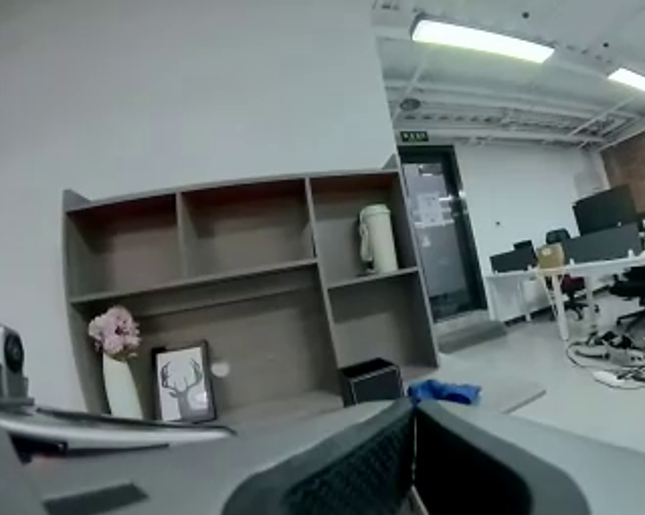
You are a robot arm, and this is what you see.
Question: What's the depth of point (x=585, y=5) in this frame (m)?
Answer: 1.40 m

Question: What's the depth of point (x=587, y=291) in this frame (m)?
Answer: 2.41 m

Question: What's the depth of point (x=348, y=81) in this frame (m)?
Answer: 0.95 m

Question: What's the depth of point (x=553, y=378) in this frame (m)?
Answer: 1.67 m

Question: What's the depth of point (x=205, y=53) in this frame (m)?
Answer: 0.92 m

